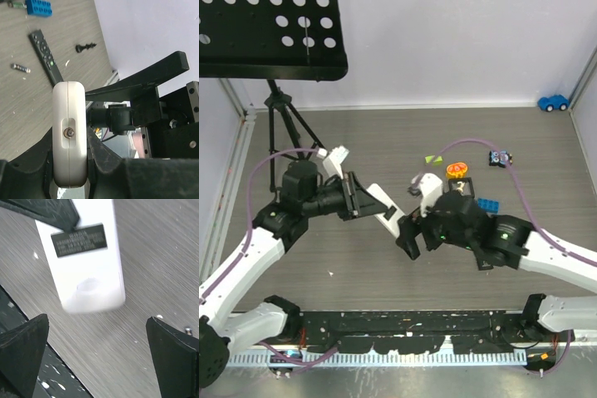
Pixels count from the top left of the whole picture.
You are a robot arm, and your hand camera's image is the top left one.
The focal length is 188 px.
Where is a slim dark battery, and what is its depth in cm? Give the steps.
Position in the image: (20, 67)
Edges: (10, 64), (30, 71)
Span in the image = √((30 − 10)² + (71 − 64)²) = 21 px
Real span ≈ 4.5 cm
Distance from the camera = focal length × real span ÷ span in the image = 188 × 4.5 ÷ 21 = 40.3 cm
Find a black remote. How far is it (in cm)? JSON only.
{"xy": [44, 53], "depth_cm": 43.6}
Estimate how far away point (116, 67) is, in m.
0.807
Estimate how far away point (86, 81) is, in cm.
61.5
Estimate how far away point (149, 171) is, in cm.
3.3
